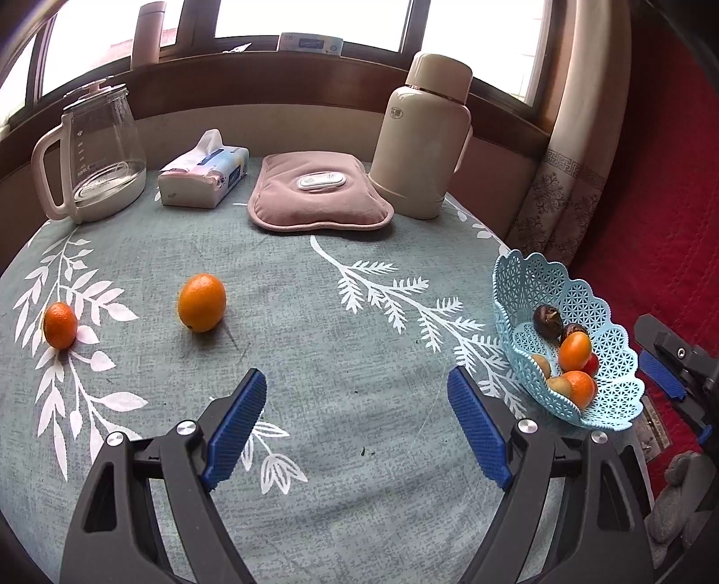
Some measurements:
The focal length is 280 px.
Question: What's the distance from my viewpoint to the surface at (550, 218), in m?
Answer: 0.711m.

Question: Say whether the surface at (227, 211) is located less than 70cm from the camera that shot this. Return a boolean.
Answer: True

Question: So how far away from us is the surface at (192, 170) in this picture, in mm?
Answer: 278mm.

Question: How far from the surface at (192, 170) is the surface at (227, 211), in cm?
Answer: 7.6cm.

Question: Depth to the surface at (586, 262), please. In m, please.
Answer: 0.756m.

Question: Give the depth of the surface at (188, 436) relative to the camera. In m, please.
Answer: 0.063m.

